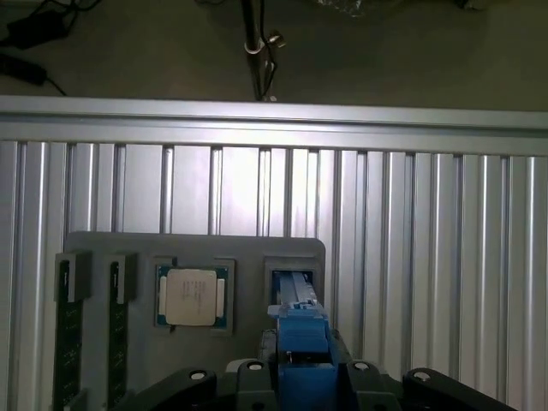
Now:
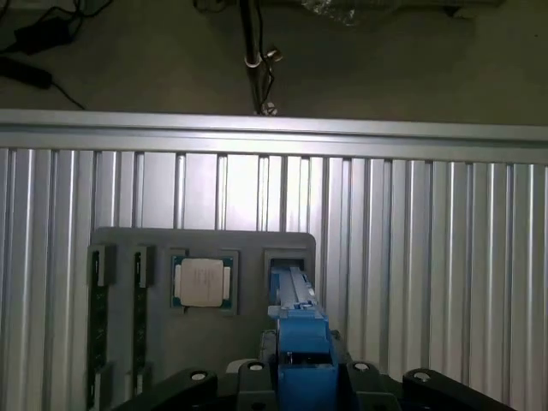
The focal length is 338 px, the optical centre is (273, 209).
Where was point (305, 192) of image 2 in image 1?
[313, 190]
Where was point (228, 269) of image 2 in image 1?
[222, 281]
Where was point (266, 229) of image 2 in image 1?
[268, 234]
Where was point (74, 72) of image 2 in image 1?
[69, 67]
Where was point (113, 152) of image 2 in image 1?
[90, 145]
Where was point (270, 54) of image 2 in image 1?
[272, 39]
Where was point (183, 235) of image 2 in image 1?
[170, 241]
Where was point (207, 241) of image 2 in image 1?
[198, 248]
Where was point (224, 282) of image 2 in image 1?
[218, 297]
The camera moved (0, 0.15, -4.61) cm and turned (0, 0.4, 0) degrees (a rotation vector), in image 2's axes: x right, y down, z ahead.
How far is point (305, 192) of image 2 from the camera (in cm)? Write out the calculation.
Match in image 1: (313, 190)
Lens distortion: small
Corrected for the turn = (313, 190) rotated by (0, -0.4, 0) degrees = (311, 190)
Shift in x = 311 − 305 = 6 px, too small to triangulate
Estimated depth ≈ 32.2 cm
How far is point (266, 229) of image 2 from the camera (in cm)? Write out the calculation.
Match in image 1: (268, 234)
Lens distortion: small
Corrected for the turn = (268, 234) rotated by (0, -0.4, 0) degrees = (266, 234)
Shift in y = 234 − 229 = 5 px, too small to triangulate
Estimated depth ≈ 31.9 cm
